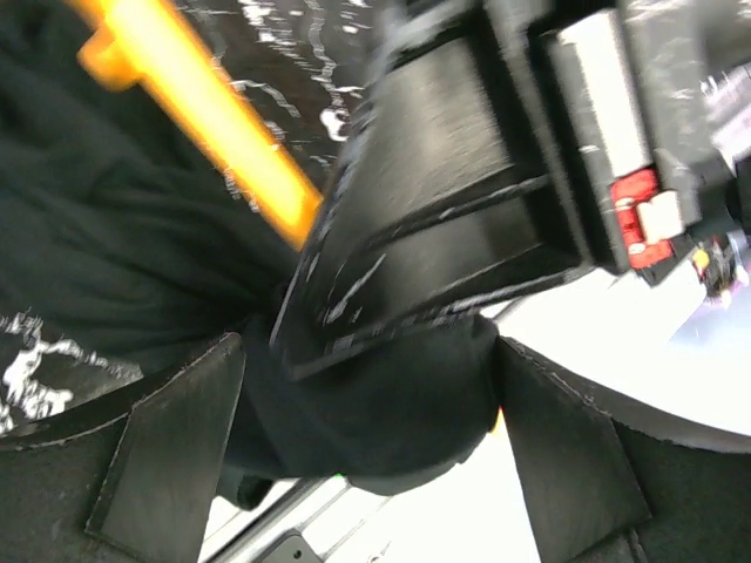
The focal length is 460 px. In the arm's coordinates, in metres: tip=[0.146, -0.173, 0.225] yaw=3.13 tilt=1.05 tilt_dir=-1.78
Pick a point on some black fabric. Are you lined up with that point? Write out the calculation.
Black fabric: pixel (129, 246)
Going straight down, the gripper lands at: (371, 345)
Gap right in the picture ≈ -0.101 m
Gap up in the picture ≈ 0.059 m
Picture right, in the arm's axes = (cos(yaw), sin(yaw)) = (cos(3.13), sin(3.13)) = (-1.000, 0.012)
Picture up, in the arm's axes = (-sin(yaw), cos(yaw)) = (-0.012, -1.000)
Move = gap right × picture right + gap up × picture up = -0.101 × (-1.000, 0.012) + 0.059 × (-0.012, -1.000) = (0.100, -0.060) m
New position = tip + move = (0.146, -0.173) + (0.100, -0.060) = (0.246, -0.233) m
Distance to move = √(0.100² + (-0.060)²) = 0.117 m
Lined up (within 0.02 m)? 0.117 ≥ 0.02, so no
